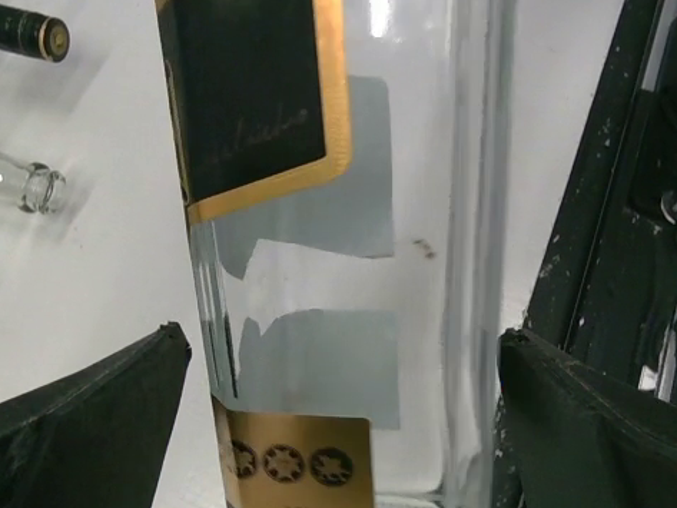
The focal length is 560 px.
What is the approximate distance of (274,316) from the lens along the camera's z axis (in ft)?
0.36

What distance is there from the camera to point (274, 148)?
0.328 feet

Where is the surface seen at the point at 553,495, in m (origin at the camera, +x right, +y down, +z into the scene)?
(0.042, 0.047, 0.105)

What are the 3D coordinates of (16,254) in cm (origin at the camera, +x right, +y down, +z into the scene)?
(-21.1, 0.0, 37.6)

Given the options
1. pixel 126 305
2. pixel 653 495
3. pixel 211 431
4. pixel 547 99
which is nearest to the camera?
pixel 653 495

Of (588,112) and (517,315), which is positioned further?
(588,112)

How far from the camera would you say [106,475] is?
0.347ft

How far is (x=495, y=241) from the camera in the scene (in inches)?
15.24

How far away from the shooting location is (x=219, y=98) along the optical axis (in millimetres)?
100

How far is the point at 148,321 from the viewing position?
360 mm

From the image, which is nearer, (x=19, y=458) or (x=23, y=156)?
(x=19, y=458)

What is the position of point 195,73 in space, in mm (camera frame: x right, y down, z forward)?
(-25, -31, 100)

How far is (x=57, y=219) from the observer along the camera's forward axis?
1.265 ft

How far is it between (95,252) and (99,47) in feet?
0.56

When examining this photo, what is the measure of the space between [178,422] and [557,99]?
0.36 meters

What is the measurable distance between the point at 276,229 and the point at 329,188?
0.49 inches

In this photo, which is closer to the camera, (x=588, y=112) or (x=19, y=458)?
(x=19, y=458)

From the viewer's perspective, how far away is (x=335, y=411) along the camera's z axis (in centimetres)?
11.1

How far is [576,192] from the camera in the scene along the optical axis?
1.320 feet

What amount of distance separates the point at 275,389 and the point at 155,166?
325 millimetres

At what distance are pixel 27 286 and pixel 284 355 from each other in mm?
320

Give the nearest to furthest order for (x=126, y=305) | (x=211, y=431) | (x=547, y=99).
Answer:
1. (x=211, y=431)
2. (x=126, y=305)
3. (x=547, y=99)

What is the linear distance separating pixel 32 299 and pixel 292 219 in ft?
1.06
